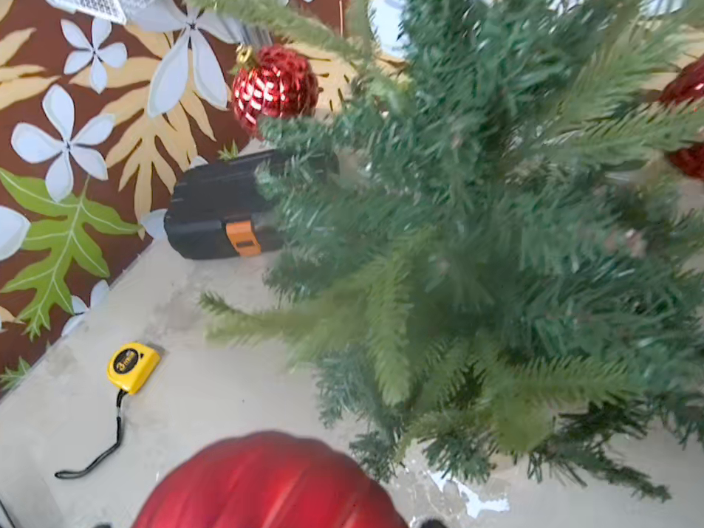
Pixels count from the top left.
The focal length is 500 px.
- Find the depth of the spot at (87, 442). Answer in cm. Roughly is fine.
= 55
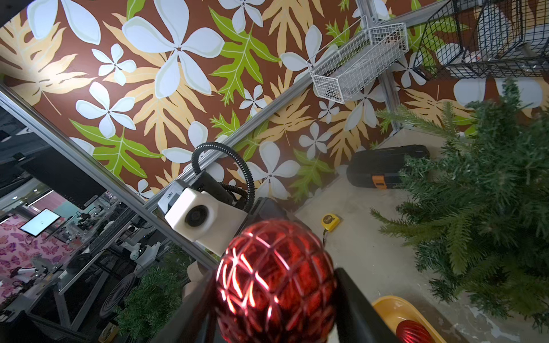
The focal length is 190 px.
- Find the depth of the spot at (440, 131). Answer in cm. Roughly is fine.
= 27
